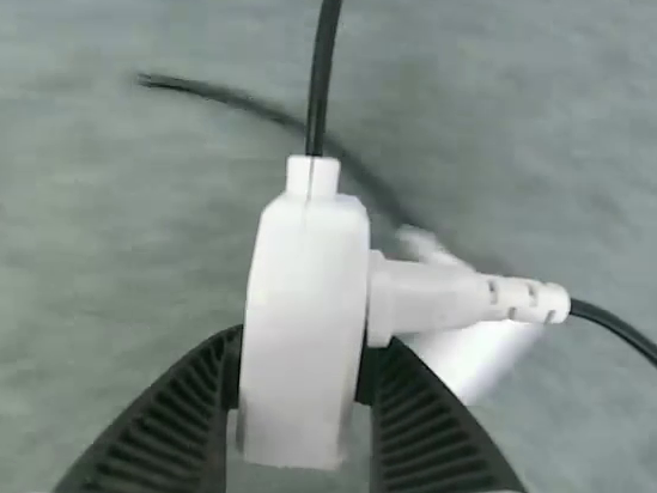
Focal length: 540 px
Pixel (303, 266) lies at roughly 10.9 centimetres from the camera.
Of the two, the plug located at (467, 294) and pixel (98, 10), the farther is pixel (98, 10).
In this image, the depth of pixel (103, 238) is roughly 20.0 centimetres.
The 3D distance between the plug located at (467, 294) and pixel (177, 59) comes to 14.8 centimetres.
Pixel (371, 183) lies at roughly 22.6 centimetres from the camera.
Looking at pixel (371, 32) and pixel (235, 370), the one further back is pixel (371, 32).
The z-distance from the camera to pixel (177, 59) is 20.9 centimetres.
